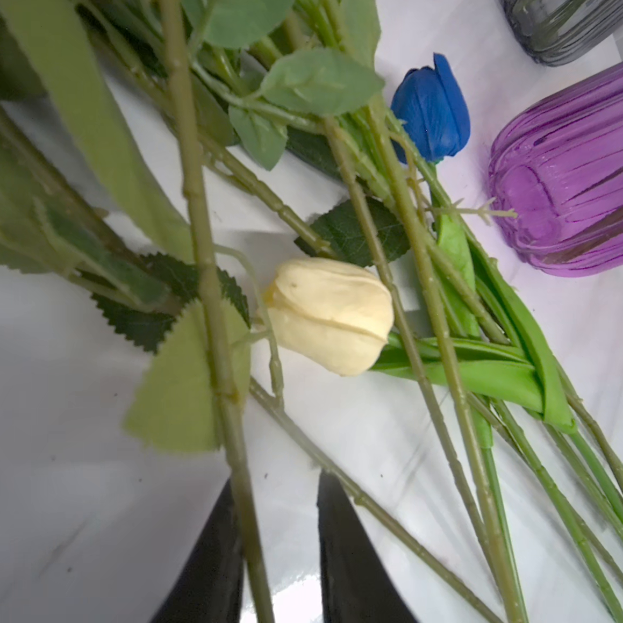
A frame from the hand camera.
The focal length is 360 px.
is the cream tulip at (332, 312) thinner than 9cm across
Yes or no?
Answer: Yes
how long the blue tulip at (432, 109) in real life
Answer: It's about 4.1cm long.
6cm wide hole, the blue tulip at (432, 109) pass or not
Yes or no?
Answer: Yes
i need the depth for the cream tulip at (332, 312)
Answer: Estimated at 10.3cm.
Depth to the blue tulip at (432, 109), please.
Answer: Estimated at 15.9cm.
